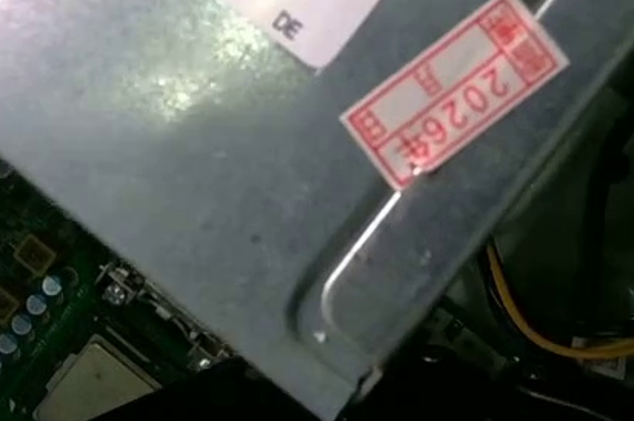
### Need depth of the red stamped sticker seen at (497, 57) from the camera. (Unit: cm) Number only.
4.2

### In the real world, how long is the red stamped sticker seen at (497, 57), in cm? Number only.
1.5

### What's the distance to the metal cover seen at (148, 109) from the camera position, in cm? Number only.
4.3

